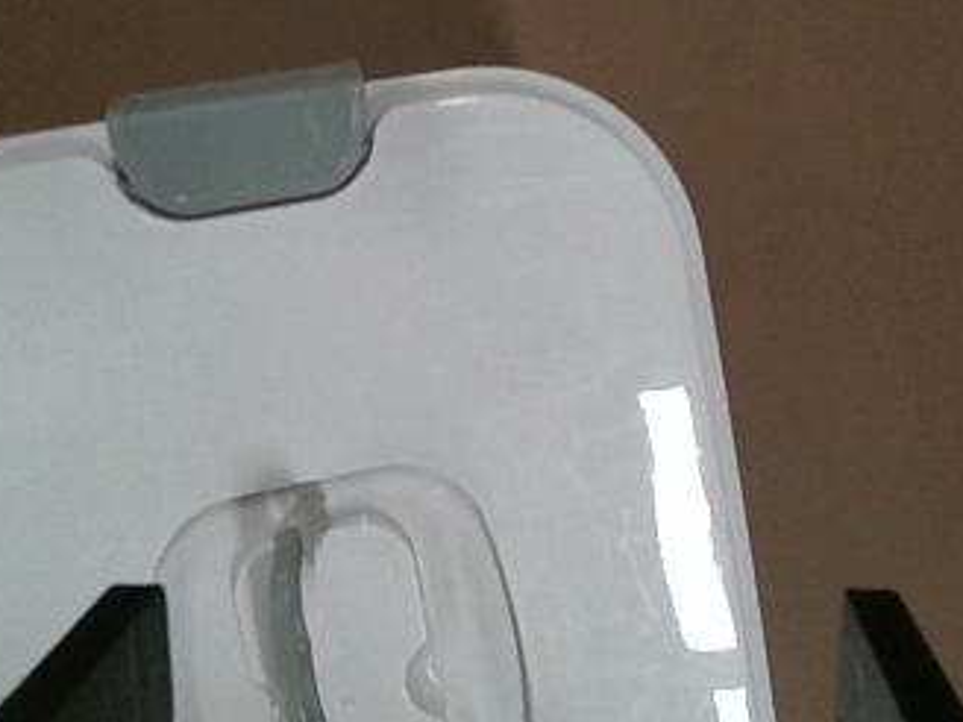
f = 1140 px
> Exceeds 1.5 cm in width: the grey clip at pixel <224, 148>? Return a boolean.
True
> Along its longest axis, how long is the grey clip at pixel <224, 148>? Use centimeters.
Roughly 6.3 cm
